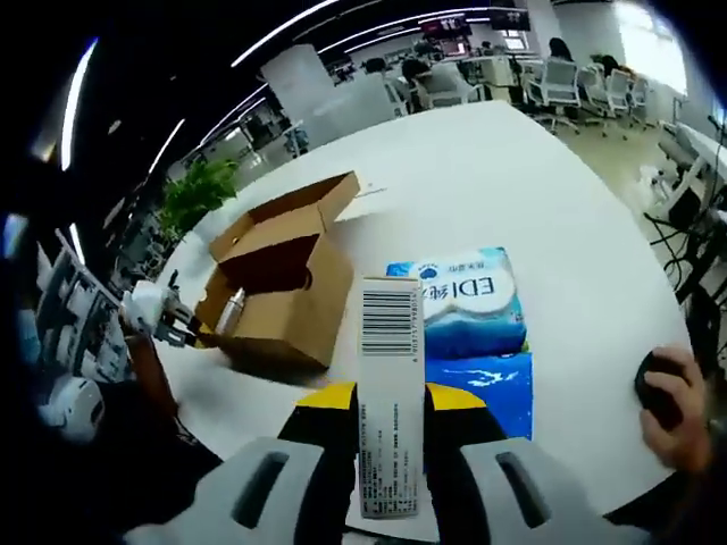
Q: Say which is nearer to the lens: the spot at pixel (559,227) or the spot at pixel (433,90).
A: The spot at pixel (559,227)
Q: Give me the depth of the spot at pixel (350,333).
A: 30.6cm
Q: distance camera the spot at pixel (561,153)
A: 36.5cm
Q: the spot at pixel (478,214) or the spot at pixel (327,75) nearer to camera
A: The spot at pixel (478,214)
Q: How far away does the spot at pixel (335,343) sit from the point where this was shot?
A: 30.4cm
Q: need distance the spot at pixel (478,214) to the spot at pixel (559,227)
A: 13.2cm
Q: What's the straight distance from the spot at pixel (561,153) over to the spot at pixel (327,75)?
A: 502.3cm
